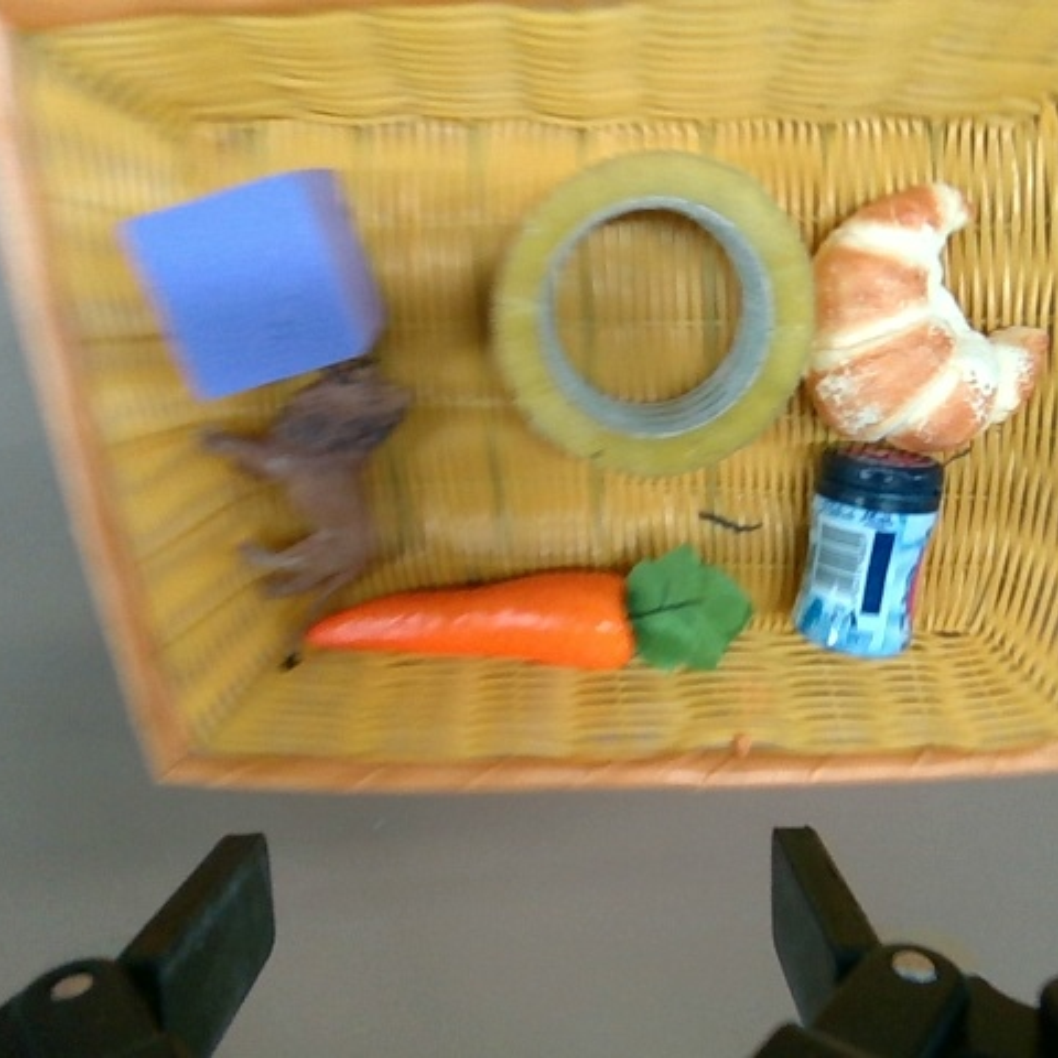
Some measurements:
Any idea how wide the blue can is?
4 centimetres

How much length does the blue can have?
8 centimetres

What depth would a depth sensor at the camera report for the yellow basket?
29 centimetres

